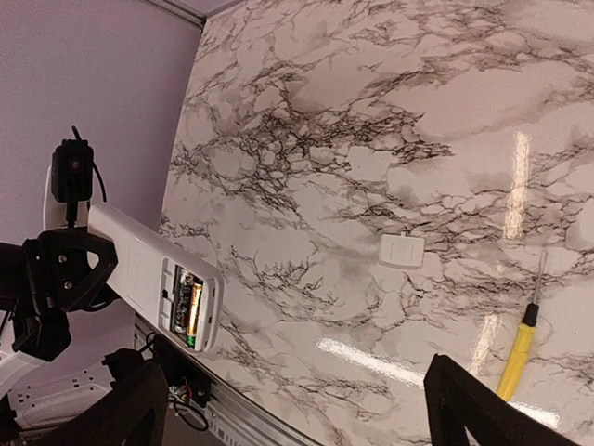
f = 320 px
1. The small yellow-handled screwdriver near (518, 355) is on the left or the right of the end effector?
right
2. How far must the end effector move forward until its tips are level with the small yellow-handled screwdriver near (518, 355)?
8.1 cm
